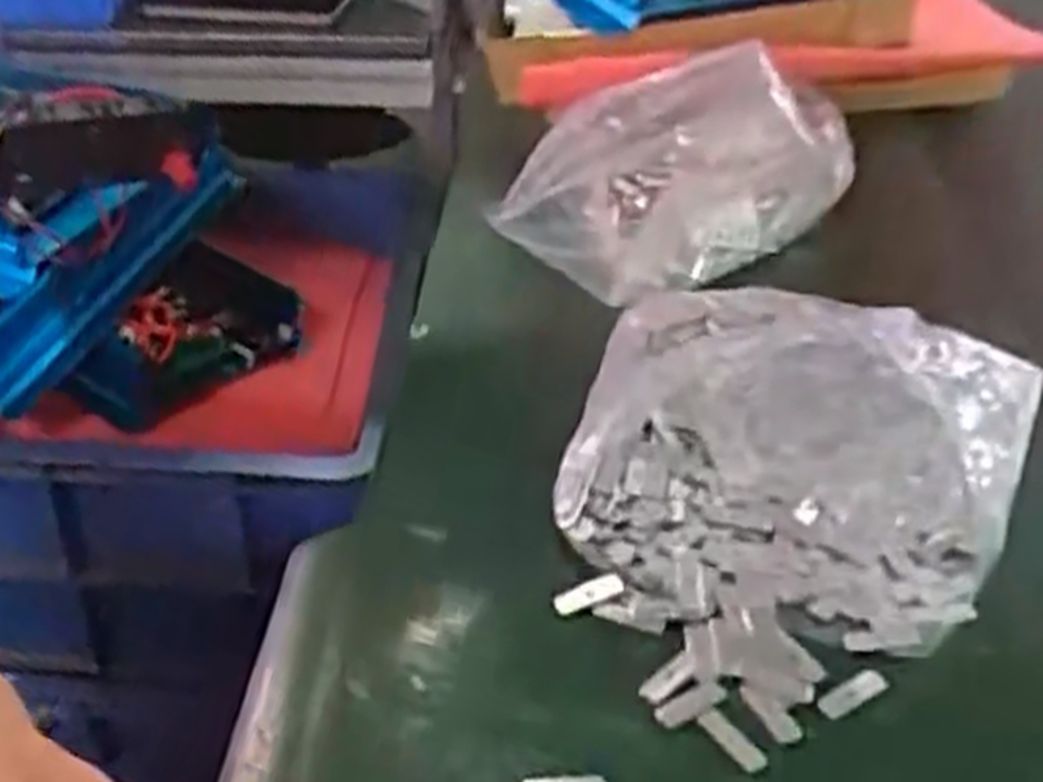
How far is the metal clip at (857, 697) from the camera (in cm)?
39.4
